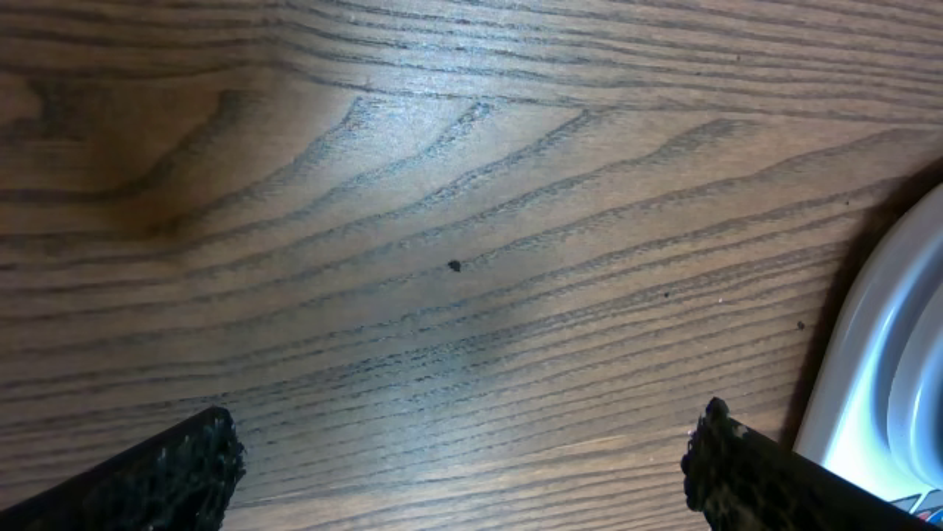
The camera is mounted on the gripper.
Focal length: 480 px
Does the scale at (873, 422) lie left or right of the jaws? Right
Would the scale remain out ahead of the end effector after it moves 13 centimeters forward? No
